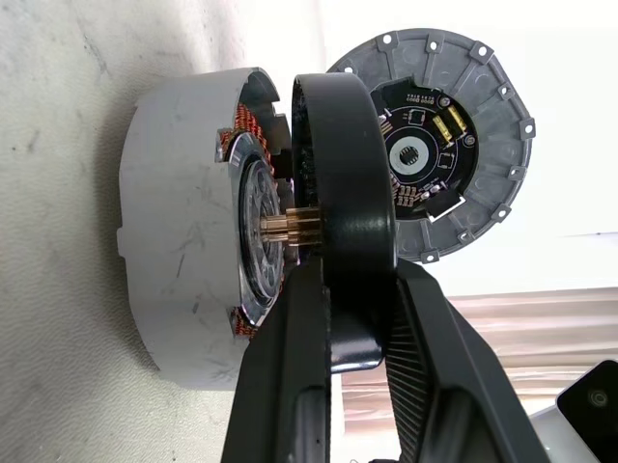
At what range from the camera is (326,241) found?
77 mm

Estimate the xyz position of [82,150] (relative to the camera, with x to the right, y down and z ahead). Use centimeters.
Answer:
(-4.7, -1.8, 7.7)

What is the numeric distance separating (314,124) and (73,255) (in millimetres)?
57

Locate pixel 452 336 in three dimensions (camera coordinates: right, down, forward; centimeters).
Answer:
(2.4, 1.7, 6.4)

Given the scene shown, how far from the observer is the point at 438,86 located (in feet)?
0.440

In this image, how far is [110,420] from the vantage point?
0.275ft

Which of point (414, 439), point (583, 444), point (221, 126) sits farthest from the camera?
point (583, 444)

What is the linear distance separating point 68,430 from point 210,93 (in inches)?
3.20

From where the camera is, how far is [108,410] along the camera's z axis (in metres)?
0.083

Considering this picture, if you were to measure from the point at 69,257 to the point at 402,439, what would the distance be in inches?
2.94

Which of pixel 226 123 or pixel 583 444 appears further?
pixel 583 444

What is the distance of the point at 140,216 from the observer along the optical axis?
0.083 meters

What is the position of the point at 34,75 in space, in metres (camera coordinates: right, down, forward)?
(-0.049, -0.029, 0.066)

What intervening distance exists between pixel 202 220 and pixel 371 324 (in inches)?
1.69

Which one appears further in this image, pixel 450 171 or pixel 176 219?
pixel 450 171

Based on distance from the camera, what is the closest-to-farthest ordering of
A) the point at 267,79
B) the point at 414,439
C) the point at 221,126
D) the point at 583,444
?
the point at 414,439
the point at 221,126
the point at 267,79
the point at 583,444

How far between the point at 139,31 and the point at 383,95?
0.082 metres

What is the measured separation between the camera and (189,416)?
4.76 inches

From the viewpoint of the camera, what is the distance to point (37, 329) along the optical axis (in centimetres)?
6.6

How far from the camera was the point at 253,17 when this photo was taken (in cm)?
20.9

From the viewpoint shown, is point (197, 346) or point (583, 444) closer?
point (197, 346)

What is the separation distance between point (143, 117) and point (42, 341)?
0.054 metres

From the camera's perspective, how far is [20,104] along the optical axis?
0.063 m
